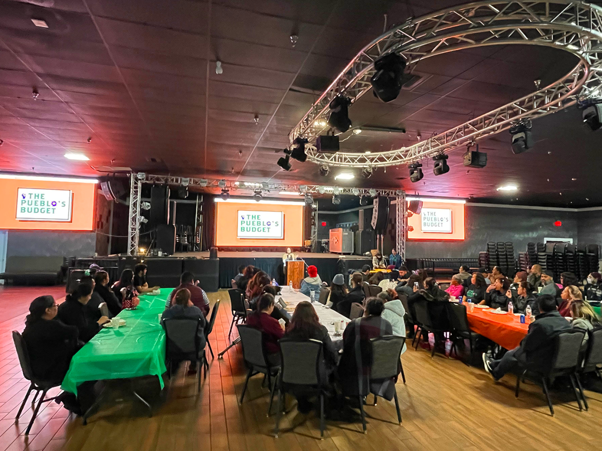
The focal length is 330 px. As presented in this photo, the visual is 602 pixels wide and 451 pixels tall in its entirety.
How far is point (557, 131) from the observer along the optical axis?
611 centimetres

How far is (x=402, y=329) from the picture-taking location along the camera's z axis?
3.56 metres

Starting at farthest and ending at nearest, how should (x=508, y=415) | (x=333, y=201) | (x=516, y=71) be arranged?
(x=333, y=201) → (x=516, y=71) → (x=508, y=415)

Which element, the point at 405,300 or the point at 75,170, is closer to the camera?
the point at 405,300

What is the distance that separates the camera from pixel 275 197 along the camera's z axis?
15.7 m

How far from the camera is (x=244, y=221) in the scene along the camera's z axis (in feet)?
45.8

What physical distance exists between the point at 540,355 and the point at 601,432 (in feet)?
2.26

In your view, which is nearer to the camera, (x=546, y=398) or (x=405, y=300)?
(x=546, y=398)

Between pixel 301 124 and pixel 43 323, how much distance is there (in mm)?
4520

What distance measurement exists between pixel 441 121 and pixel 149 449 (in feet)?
20.0

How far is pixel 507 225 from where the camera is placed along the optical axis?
54.4 feet

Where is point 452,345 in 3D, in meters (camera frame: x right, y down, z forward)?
(2.25, 1.79, 4.94)

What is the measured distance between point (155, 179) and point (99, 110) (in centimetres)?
573

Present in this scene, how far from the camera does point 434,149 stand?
663 cm

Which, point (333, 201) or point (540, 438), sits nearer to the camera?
point (540, 438)

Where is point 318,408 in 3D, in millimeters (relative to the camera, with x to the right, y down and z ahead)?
(173, 1793, 3248)

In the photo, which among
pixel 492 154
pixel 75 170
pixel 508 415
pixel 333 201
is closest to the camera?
pixel 508 415

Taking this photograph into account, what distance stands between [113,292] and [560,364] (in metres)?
5.67

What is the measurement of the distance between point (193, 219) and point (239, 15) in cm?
1378

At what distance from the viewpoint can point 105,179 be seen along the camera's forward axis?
11047mm

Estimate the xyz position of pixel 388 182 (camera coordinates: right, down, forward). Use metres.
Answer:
(3.04, -1.51, 11.61)

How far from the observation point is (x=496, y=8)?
3105 mm

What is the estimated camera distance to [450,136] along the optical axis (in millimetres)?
6410
